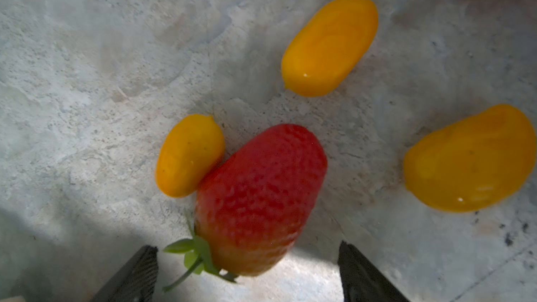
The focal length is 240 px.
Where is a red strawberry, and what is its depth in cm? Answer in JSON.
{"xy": [258, 199], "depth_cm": 8.3}
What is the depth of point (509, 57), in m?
0.084
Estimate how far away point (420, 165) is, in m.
0.081
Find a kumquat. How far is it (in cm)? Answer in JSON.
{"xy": [190, 155], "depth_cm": 9.5}
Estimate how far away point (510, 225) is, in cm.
9.0
